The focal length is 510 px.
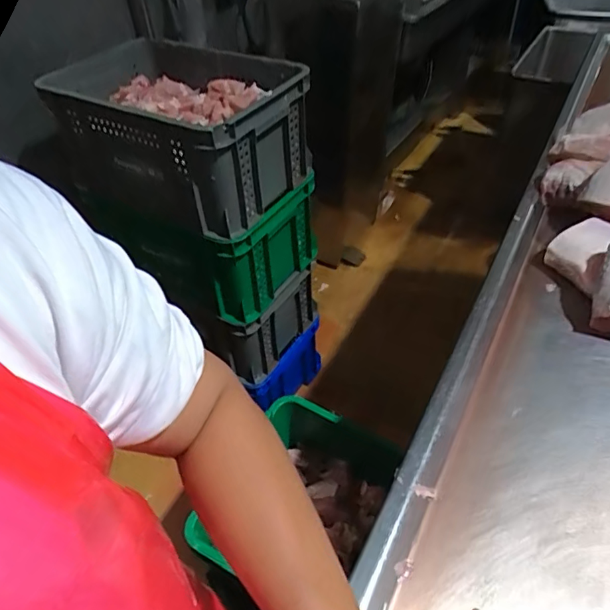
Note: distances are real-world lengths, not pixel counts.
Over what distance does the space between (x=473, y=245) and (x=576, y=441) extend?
158.0cm

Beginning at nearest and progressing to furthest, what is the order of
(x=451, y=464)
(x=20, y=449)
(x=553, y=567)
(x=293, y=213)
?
1. (x=20, y=449)
2. (x=553, y=567)
3. (x=451, y=464)
4. (x=293, y=213)

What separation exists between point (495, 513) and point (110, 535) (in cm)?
46.5

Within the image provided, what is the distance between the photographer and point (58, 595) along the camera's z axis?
20.0 cm

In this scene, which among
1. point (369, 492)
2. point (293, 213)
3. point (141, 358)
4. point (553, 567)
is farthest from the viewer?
point (293, 213)

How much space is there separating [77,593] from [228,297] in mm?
986

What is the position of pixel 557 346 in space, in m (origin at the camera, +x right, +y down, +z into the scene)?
(0.357, 0.058, 0.722)

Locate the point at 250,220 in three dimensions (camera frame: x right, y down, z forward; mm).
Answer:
(-114, -177, 1069)

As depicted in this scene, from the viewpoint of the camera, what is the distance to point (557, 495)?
56.4 centimetres

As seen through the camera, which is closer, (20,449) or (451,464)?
(20,449)

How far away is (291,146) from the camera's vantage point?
3.602ft

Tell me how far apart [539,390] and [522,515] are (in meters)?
0.180

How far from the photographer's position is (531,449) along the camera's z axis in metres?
0.606

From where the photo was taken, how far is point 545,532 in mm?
541

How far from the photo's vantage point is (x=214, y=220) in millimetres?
1020

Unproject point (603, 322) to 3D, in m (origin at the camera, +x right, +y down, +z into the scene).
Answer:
(0.416, 0.024, 0.711)

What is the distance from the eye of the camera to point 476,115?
98.92 inches

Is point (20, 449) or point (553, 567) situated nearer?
point (20, 449)

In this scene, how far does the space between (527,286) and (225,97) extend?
72.6 cm

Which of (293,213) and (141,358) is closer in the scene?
(141,358)

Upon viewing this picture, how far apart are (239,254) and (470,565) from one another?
71.7cm

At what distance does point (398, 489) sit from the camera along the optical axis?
565mm

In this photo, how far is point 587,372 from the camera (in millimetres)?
683
